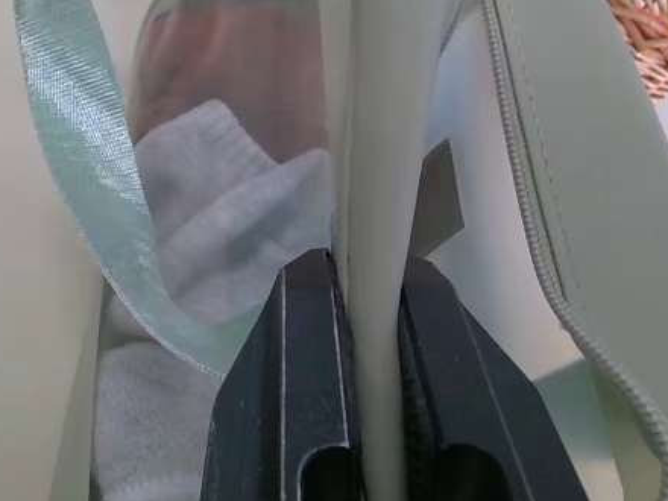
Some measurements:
nearer to lens (the surface at x=374, y=103 / the surface at x=594, y=32): surface at x=374, y=103
camera depth of the surface at x=494, y=56 (inches): 4
range the surface at x=222, y=437 to the surface at x=374, y=103 (inches): 2
foreground pick, the surface at x=198, y=137 vs the surface at x=222, y=437: surface at x=222, y=437
dist the surface at x=494, y=56 to the surface at x=381, y=465 (inches): 3
measured distance the surface at x=198, y=137 to the surface at x=594, y=32 (inches): 4
